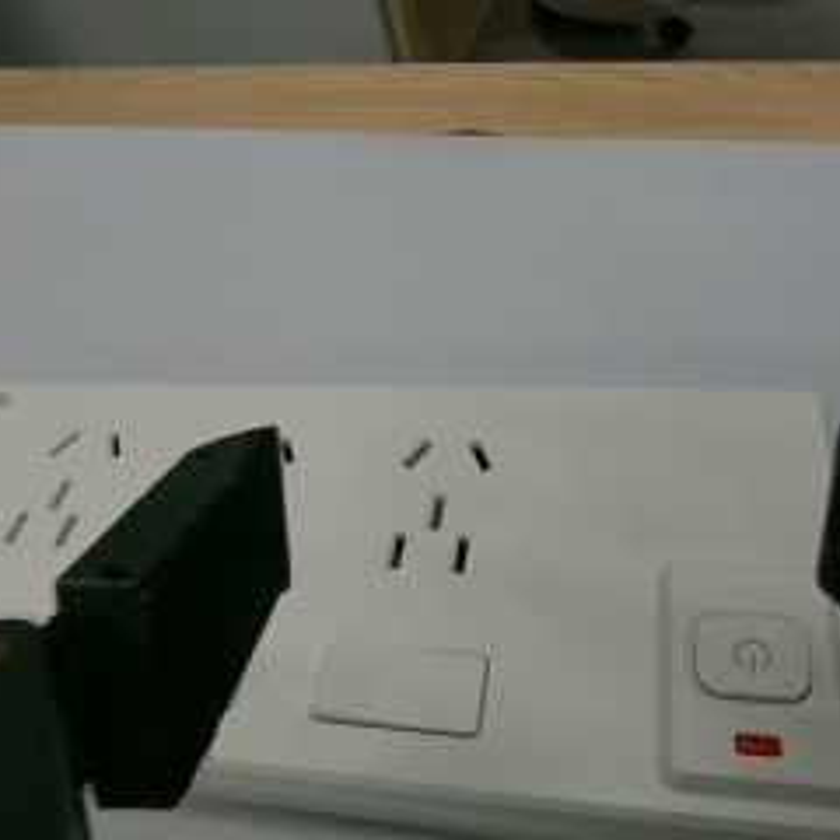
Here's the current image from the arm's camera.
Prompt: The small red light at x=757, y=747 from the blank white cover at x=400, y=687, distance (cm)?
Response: Measured point to point, the small red light at x=757, y=747 and the blank white cover at x=400, y=687 are 5.8 cm apart.

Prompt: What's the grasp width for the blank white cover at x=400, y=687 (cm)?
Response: The blank white cover at x=400, y=687 is roughly 1.3 cm across.

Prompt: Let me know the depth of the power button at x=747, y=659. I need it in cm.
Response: The power button at x=747, y=659 appears at a camera distance of 12.3 cm.

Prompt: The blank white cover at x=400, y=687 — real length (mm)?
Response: The longest side of the blank white cover at x=400, y=687 is approximately 30 mm.

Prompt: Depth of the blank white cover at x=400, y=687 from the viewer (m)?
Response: From the viewpoint of this photo, the blank white cover at x=400, y=687 is 0.130 m away.

